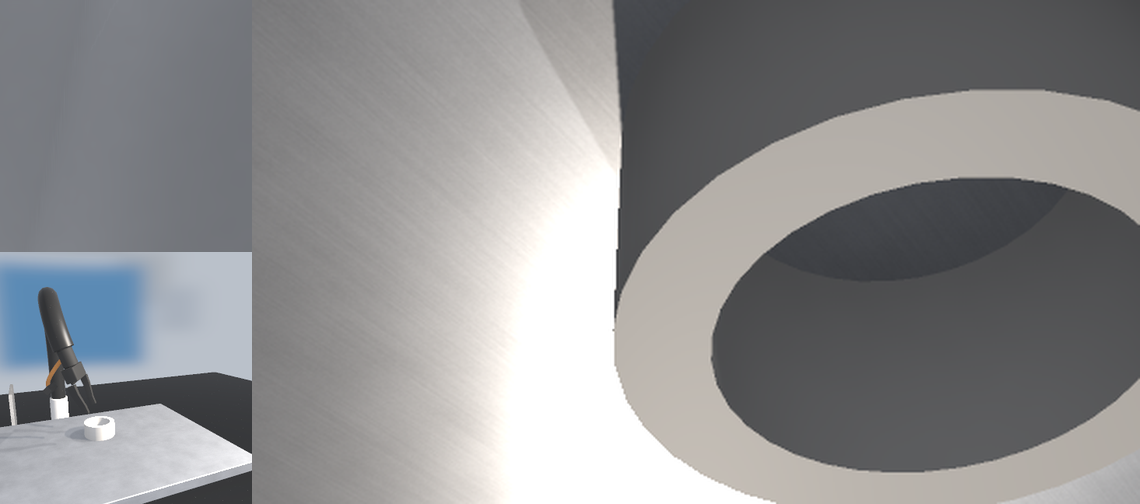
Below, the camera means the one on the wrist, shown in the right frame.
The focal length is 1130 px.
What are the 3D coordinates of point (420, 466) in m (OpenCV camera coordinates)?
(-0.069, 0.054, 0.292)

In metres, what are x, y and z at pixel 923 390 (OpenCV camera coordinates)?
(0.045, 0.028, 0.224)

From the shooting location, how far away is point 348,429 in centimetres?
27.9

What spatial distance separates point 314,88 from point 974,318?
13.5cm

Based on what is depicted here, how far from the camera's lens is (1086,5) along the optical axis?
0.541 ft

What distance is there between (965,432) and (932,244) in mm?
42

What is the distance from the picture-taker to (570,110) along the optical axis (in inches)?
8.21

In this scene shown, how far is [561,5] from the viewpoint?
0.192 meters

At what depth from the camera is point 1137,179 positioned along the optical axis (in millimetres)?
157

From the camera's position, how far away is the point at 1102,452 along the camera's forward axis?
0.209 metres

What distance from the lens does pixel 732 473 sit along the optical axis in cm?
21.0

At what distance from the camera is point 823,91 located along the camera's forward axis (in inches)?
6.01

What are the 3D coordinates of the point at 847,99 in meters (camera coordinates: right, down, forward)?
(0.020, -0.020, 0.150)

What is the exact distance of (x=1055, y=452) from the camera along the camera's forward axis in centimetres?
20.8
